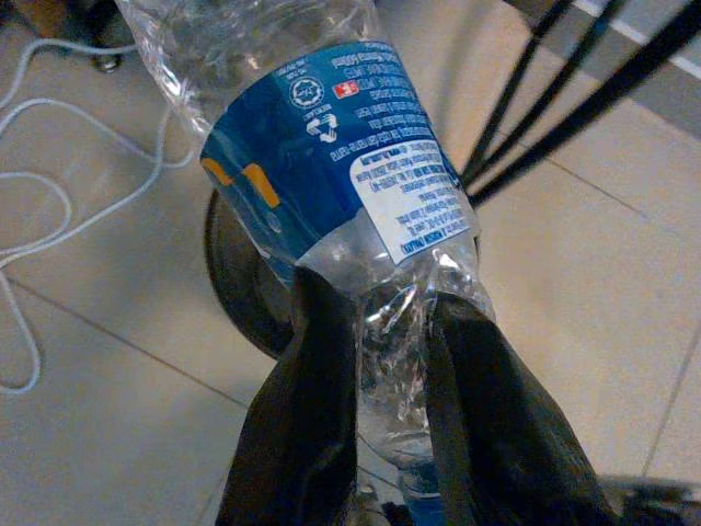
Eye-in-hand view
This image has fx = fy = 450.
Question: Has the point at (211, 423) got more than 110cm of space between it and the camera? (Y/N)
Answer: N.

Question: What distance separates the blue label at pixel (334, 143) from the camera? Tell me briefly.
Answer: Looks like 10.1cm.

Question: closest to cam between the point at (145, 476) and the point at (414, 501)? Tell me briefly.
Answer: The nearer one is the point at (414, 501).

Question: How far is the blue label at pixel (334, 143) from the point at (366, 293)? Tell me briefly.
Answer: My estimate is 3.5cm.

Question: Distance of the point at (414, 501) relative to the point at (359, 318)? Tell me briefly.
Answer: Around 5.1cm.

Question: Depth check: is the point at (359, 318) in front of the point at (540, 402) from the camera's point of view? (Y/N)
Answer: N.

